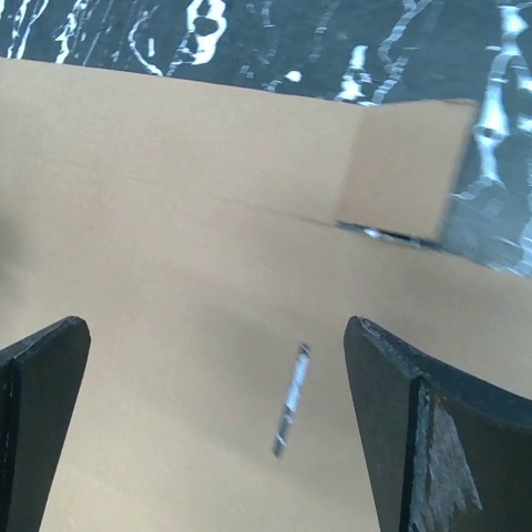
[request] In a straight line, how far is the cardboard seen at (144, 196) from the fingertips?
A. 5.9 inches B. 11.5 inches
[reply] A
